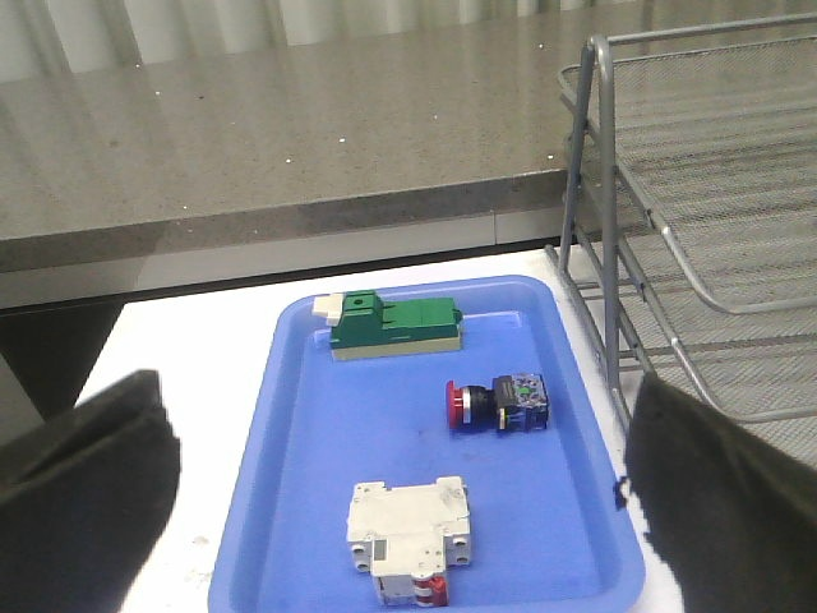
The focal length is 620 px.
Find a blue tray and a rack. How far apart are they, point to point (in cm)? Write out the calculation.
Blue tray: at (336, 424), depth ≈ 51.2 cm
Rack: at (691, 197), depth ≈ 44.5 cm
Offset across the image ≈ 31.3 cm
Depth offset = 51.2 − 44.5 = 6.7 cm
Straight-line distance = √(offset across the image² + depth offset²) = √(31.3² + 6.7²) = 32.0 cm
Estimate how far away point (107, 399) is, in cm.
8.0
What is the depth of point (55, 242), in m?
0.649
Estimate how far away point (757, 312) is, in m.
0.348
